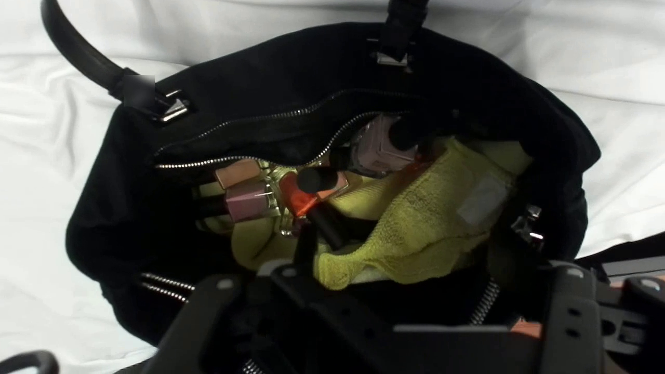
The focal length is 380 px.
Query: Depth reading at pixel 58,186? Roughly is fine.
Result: The range from the camera to pixel 58,186 is 36 centimetres.
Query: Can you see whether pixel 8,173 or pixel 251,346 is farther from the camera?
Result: Between pixel 8,173 and pixel 251,346, the one lying at greater depth is pixel 8,173.
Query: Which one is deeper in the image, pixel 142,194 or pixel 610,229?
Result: Measured from the camera, the farther of pixel 610,229 and pixel 142,194 is pixel 610,229.
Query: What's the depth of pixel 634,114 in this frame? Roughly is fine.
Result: In this image, the depth of pixel 634,114 is roughly 29 centimetres.
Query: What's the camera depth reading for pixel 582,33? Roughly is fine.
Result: Pixel 582,33 has a depth from the camera of 26 centimetres.
